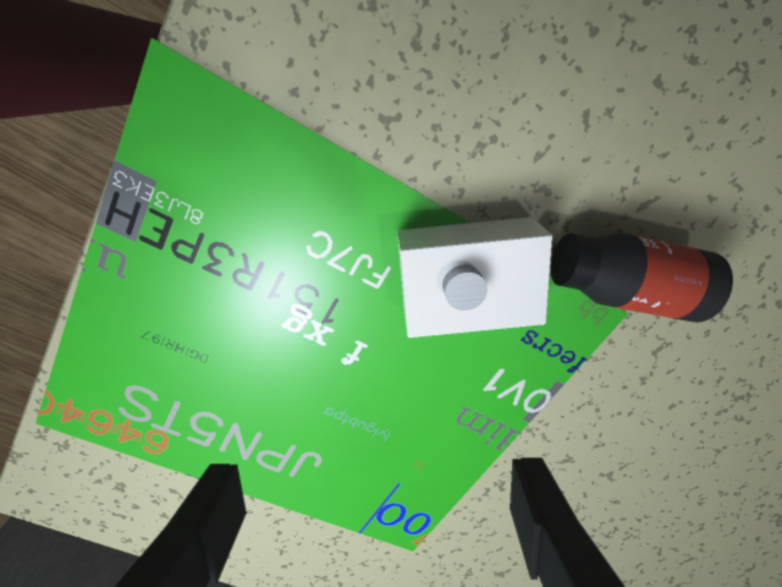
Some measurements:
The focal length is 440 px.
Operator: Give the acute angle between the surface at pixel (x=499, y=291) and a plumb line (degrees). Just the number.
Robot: 90
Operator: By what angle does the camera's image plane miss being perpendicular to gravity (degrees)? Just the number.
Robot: 26
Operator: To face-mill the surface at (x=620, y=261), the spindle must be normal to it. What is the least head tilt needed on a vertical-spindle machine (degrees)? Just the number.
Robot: 40
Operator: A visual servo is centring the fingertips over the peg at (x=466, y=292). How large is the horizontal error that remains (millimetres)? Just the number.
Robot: 49
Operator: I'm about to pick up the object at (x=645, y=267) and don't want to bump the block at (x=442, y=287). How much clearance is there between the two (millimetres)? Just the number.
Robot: 8
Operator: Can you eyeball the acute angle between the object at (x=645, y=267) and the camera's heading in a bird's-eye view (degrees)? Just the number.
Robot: 73
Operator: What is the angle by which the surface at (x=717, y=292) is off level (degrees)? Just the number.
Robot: 13
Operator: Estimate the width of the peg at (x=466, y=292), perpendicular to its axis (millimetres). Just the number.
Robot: 22
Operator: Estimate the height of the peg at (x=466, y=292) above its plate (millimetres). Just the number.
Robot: 10
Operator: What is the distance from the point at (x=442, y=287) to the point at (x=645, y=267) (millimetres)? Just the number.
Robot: 106
